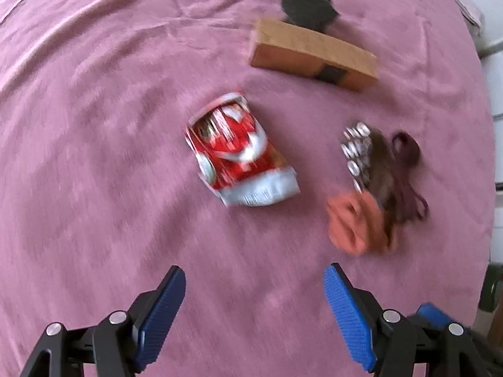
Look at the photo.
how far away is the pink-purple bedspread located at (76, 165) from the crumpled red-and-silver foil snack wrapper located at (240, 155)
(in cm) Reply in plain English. The crumpled red-and-silver foil snack wrapper and the pink-purple bedspread are 12.8 centimetres apart.
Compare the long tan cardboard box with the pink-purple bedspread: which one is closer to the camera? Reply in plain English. Measured from the camera, the closer of the long tan cardboard box and the pink-purple bedspread is the pink-purple bedspread.
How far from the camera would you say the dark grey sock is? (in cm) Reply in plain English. The distance between the camera and the dark grey sock comes out to 17.6 centimetres.
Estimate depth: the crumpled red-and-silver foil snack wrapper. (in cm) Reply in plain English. Looking through the camera, the crumpled red-and-silver foil snack wrapper is about 16.0 centimetres away.
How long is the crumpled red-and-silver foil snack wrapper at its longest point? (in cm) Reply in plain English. At its longest, the crumpled red-and-silver foil snack wrapper measures roughly 8.2 centimetres.
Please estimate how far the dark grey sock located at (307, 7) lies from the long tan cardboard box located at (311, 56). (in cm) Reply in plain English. The segment joining the dark grey sock and the long tan cardboard box has a length of 7.1 centimetres.
